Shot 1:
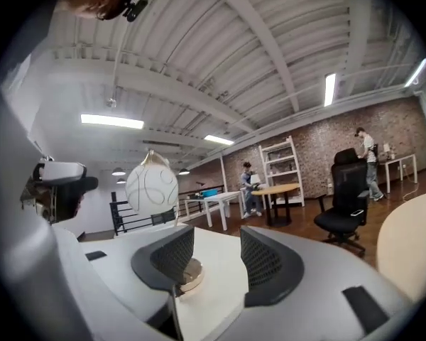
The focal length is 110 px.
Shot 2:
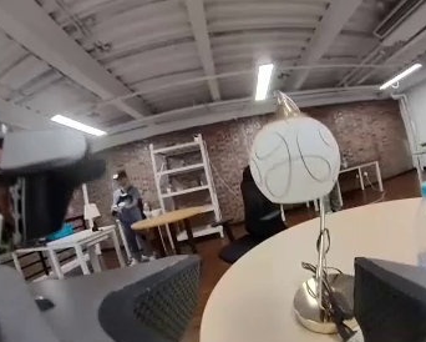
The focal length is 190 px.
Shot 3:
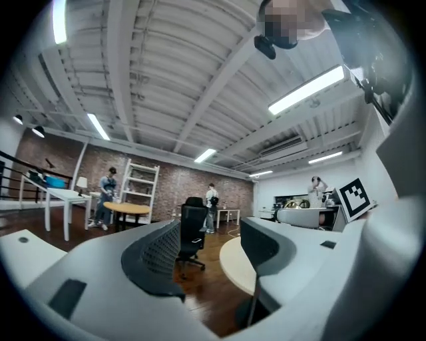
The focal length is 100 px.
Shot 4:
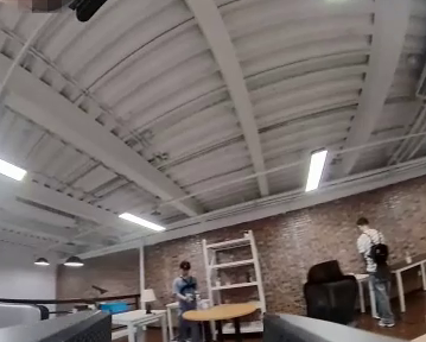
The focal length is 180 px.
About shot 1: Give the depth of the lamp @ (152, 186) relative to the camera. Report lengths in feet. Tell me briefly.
Depth: 0.7 ft.
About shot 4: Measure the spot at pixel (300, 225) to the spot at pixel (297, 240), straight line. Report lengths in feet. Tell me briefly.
approx 1.1 ft
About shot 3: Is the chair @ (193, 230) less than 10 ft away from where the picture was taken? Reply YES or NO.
YES.
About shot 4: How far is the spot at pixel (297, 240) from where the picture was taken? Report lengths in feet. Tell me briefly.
About 11.3 ft.
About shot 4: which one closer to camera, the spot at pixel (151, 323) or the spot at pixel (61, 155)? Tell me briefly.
The nearer one is the spot at pixel (61, 155).
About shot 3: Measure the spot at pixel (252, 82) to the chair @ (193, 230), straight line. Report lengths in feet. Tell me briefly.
8.9 ft or so.
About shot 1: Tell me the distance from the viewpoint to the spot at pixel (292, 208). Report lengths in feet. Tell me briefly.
Estimated at 8.0 ft.
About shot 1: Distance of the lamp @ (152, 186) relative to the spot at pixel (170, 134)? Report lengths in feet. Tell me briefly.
Somewhere around 11.8 ft.
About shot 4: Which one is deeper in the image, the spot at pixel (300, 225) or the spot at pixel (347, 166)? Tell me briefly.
The spot at pixel (300, 225) is further away.
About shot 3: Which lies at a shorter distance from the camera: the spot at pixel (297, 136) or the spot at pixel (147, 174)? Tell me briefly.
The spot at pixel (297, 136) is the nearer one.
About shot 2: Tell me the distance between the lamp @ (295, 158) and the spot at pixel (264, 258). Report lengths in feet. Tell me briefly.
About 1.7 ft apart.
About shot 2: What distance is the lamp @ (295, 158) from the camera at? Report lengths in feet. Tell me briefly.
The lamp @ (295, 158) sits about 0.6 ft away.
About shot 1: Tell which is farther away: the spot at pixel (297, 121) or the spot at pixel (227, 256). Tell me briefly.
Probably the spot at pixel (297, 121).
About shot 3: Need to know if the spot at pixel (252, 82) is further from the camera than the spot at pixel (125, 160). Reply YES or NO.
NO.
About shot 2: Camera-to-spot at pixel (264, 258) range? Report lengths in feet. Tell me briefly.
I'd estimate 1.9 ft.
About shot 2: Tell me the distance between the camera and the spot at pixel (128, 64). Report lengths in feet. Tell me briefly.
About 8.6 ft from the camera.
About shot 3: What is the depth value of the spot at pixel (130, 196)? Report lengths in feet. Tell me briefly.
The spot at pixel (130, 196) sits about 9.6 ft away.
